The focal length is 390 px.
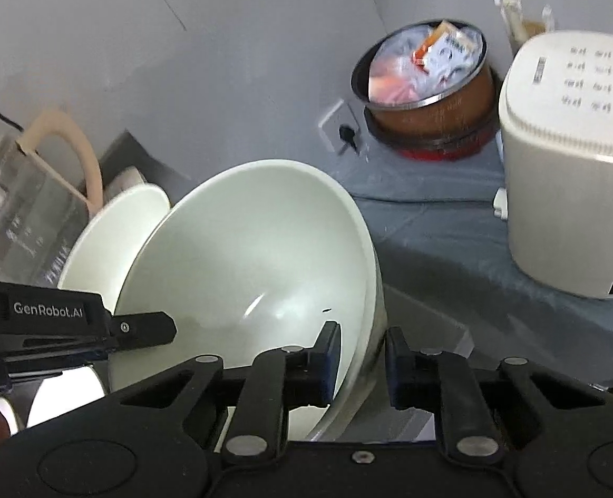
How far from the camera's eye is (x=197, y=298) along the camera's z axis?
0.672 ft

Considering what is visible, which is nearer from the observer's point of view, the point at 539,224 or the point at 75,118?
the point at 539,224

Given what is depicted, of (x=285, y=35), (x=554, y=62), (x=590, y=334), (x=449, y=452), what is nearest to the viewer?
(x=449, y=452)

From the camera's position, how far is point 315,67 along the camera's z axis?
0.691 m

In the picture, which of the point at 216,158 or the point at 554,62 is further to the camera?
the point at 216,158

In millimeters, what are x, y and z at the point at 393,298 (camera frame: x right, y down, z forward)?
(54, 31, 241)

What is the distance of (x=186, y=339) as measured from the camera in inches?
7.74

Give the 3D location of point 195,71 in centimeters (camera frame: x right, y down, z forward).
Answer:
(-17.8, -26.9, 54.6)

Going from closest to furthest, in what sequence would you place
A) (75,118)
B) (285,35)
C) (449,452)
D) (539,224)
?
(449,452), (539,224), (75,118), (285,35)

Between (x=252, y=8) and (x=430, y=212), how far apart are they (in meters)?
0.442

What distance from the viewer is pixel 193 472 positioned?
0.165 feet

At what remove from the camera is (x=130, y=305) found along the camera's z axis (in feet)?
0.616

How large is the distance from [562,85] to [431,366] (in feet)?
1.018

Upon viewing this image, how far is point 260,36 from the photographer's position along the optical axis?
591mm

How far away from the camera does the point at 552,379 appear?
0.069 metres

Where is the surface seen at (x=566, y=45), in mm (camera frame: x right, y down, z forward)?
(255, -207, 289)

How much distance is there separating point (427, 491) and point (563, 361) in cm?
51.2

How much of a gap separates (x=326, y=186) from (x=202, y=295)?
0.095m

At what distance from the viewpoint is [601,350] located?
374 mm

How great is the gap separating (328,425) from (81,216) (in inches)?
14.83

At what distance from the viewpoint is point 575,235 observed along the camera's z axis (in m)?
0.308

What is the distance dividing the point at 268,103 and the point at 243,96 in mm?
54

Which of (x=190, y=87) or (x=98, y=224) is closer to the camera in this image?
(x=98, y=224)
